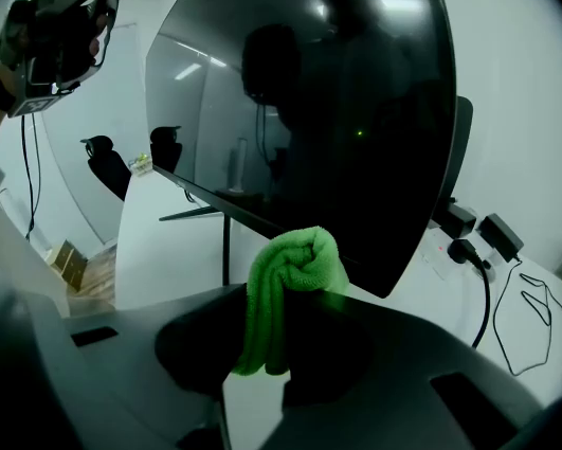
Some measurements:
> What's the camera's distance to pixel (163, 249) (millimetres)?
about 285mm
> What is the depth value of the bunched bright green terry cloth at (288, 275) (millimetres)?
about 96mm
> Could you check if pixel (162, 223) is closer to the camera than 200mm? (Y/N)
N
